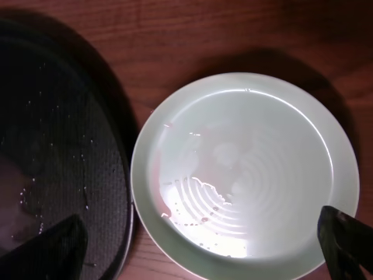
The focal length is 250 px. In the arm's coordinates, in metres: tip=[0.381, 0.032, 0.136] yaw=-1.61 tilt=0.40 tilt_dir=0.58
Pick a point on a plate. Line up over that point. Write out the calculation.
Plate: at (244, 171)
Where the gripper would land: (232, 162)
Error right in the image ≈ 0.010 m
Error up in the image ≈ -0.009 m
Image right, in the arm's axes = (cos(yaw), sin(yaw)) = (cos(-1.61), sin(-1.61)) = (-0.039, -0.999)
Image up, in the arm's axes = (-sin(yaw), cos(yaw)) = (0.999, -0.039)
Move = error right × image right + error up × image up = 0.010 × (-0.039, -0.999) + (-0.009) × (0.999, -0.039) = (-0.009, -0.010) m
Goal = tip + move = (0.381, 0.032) + (-0.009, -0.010) = (0.372, 0.022) m
Distance to move = √((-0.009)² + (-0.010)²) = 0.013 m
Lined up before the move (within 0.02 m)? 0.013 < 0.02, so yes
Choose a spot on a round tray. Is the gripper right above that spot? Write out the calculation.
Round tray: at (26, 155)
Where the gripper would land: (232, 162)
Error right in the image ≈ -0.240 m
Error up in the image ≈ -0.006 m (measured parallel to the ground, though from here the point appears above the landing spot)
Image right, in the arm's axes = (cos(yaw), sin(yaw)) = (cos(-1.61), sin(-1.61)) = (-0.039, -0.999)
Image up, in the arm's axes = (-sin(yaw), cos(yaw)) = (0.999, -0.039)
Move = error right × image right + error up × image up = -0.240 × (-0.039, -0.999) + (-0.006) × (0.999, -0.039) = (0.003, 0.240) m
Goal = tip + move = (0.381, 0.032) + (0.003, 0.240) = (0.384, 0.272) m
Distance to move = √(0.003² + 0.240²) = 0.240 m
Lined up (within 0.02 m)? 0.240 ≥ 0.02, so no
